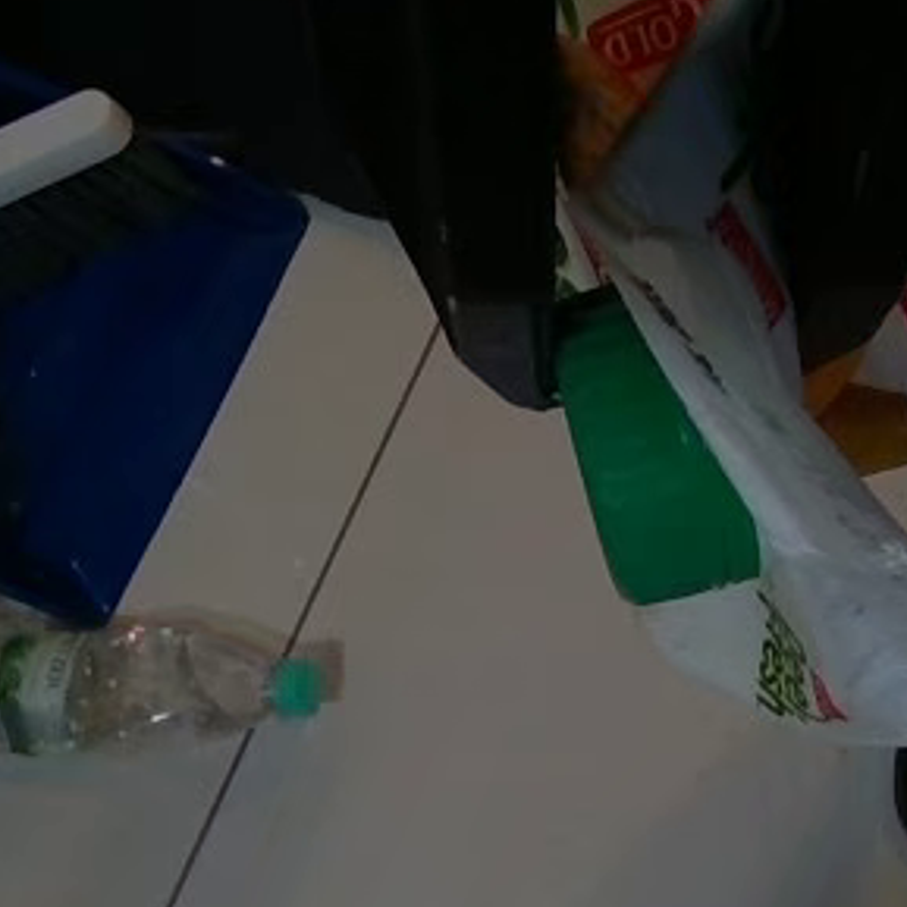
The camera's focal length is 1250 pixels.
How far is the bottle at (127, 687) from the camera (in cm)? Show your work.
True size ≈ 6.1 cm
Opposite edges: (121, 623), (133, 745)
Size in pixels = √((133 - 121)² + (745 - 623)²) = 123 px
Depth = focal length × true size / size in pixels = 1250 × 6.1 / 123 = 62.0 cm
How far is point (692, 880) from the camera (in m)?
0.59
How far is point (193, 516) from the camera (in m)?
0.67
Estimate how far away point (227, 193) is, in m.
0.69
